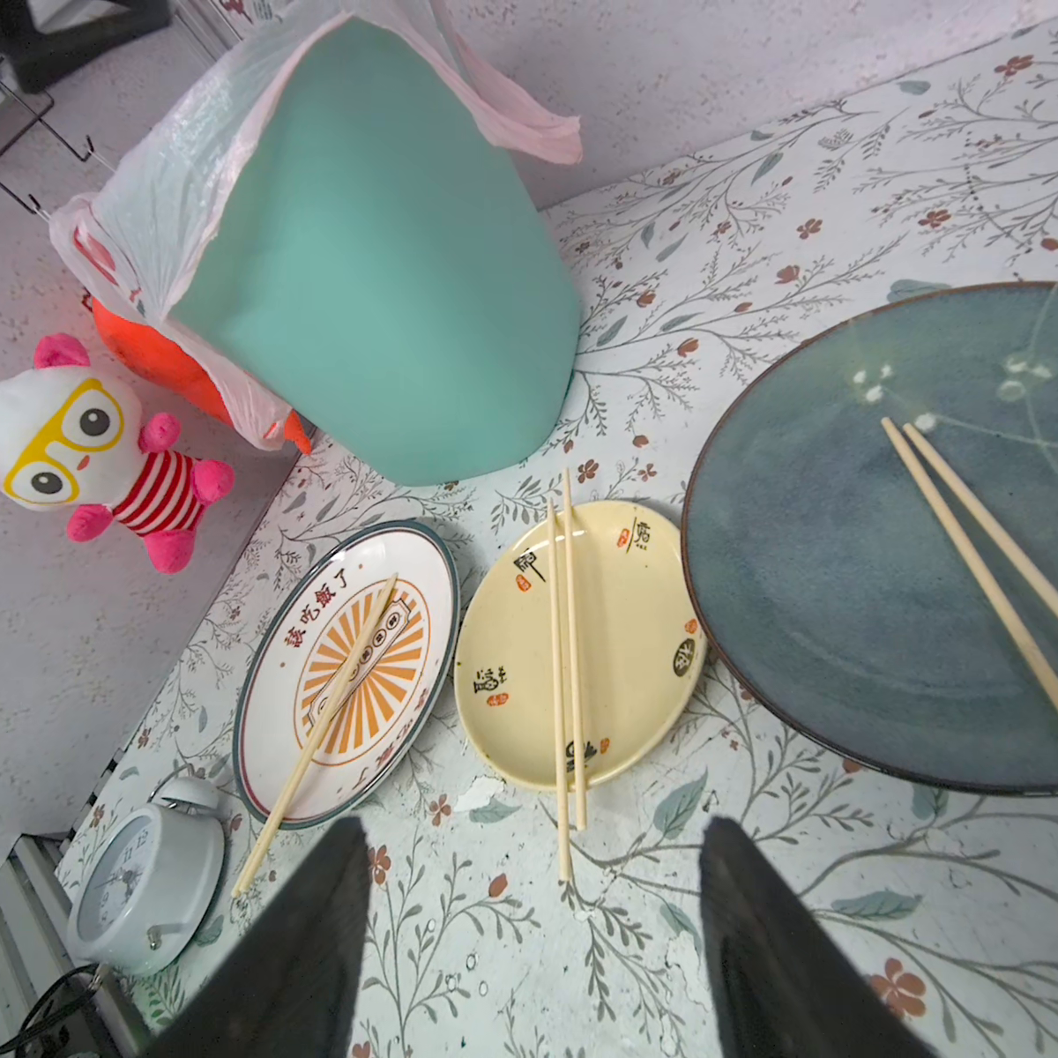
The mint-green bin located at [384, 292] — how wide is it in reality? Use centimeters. 23.6
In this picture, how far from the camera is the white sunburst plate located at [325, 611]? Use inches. 18.3
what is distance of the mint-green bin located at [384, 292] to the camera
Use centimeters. 32.3
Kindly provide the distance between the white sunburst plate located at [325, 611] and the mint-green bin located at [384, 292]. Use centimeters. 24.5
